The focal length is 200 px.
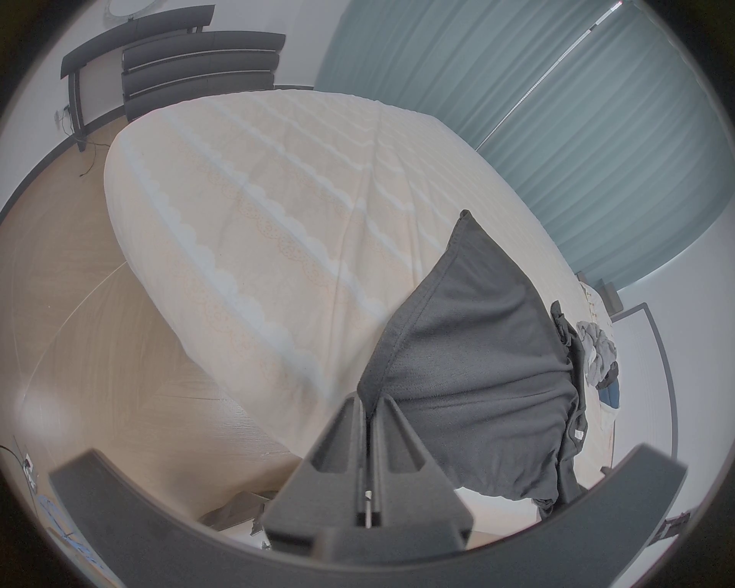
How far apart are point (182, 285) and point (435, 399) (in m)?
0.221

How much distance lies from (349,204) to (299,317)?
137mm

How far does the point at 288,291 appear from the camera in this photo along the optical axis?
0.142 m

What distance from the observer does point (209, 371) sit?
118 millimetres

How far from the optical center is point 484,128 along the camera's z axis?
3.300ft

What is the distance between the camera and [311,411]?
12.1cm

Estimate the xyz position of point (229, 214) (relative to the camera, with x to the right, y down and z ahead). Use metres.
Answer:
(-0.117, -0.067, 0.142)

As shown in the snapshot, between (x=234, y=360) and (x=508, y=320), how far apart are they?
328 mm

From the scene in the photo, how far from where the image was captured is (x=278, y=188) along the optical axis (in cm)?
17.5

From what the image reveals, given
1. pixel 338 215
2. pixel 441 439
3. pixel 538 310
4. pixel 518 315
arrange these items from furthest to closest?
pixel 538 310, pixel 518 315, pixel 338 215, pixel 441 439

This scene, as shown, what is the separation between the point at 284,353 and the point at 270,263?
0.069 metres

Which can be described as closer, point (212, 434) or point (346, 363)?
point (346, 363)

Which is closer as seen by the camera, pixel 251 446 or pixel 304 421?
pixel 304 421

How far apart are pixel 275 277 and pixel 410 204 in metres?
0.204

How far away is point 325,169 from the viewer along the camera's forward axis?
0.218 meters

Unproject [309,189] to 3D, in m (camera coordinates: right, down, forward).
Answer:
(-0.060, -0.111, 0.193)

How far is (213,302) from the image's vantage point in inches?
4.72

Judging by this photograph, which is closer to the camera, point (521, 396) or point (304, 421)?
point (304, 421)

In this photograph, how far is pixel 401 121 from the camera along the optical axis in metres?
0.497

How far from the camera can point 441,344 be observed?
175mm

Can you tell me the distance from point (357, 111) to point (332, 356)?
0.543m

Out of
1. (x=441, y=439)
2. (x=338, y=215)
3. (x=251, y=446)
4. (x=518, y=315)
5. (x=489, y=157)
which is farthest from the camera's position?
(x=489, y=157)

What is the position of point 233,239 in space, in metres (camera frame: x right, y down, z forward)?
(-0.106, -0.043, 0.137)
